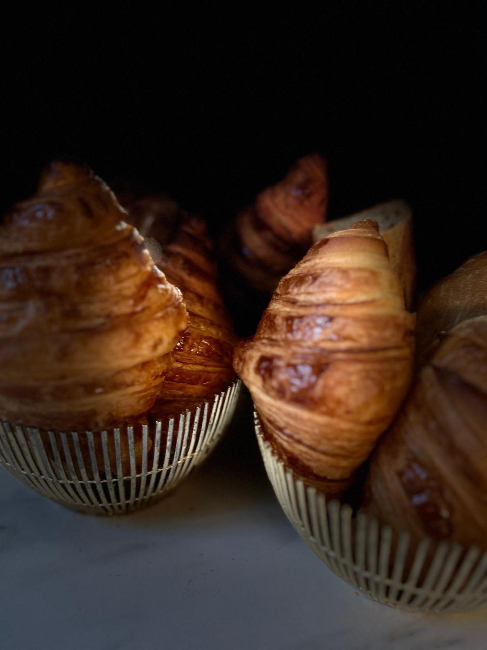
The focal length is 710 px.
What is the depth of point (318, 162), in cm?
39.4
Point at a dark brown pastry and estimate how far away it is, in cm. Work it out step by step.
Location: (200, 302)
Opposite edges: (168, 199), (206, 399)
Size in pixels = √((206 − 168)² + (399 − 199)²) = 204 px
Actual size ≈ 10.5 cm
Distance from the camera = focal length × actual size / size in pixels = 710 × 10.5 / 204 = 36.5 cm
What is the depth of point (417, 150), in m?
0.410
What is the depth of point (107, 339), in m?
0.299
